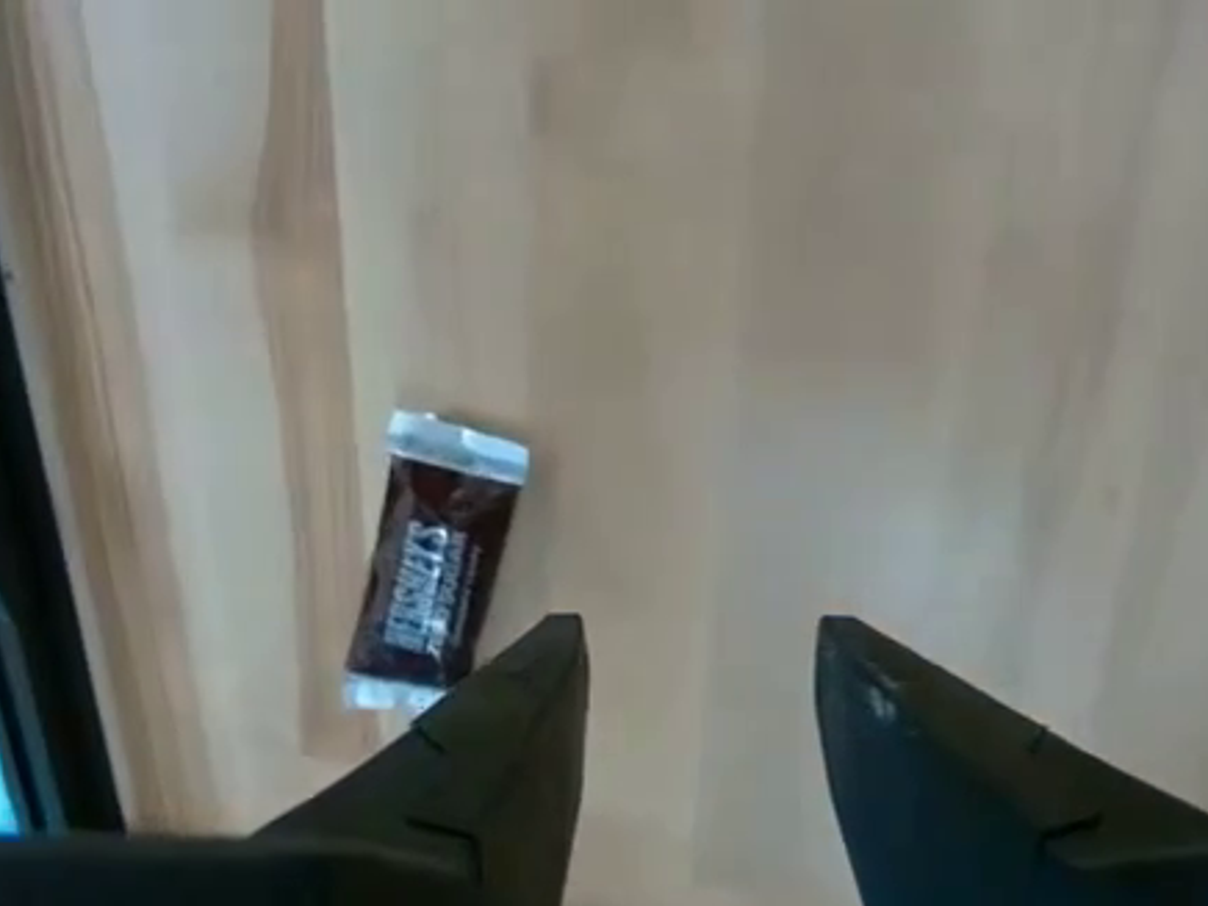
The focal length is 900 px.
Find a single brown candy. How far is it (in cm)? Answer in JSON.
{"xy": [433, 566], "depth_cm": 21.0}
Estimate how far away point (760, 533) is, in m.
0.201
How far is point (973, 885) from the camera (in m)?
0.069
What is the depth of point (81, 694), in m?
0.270
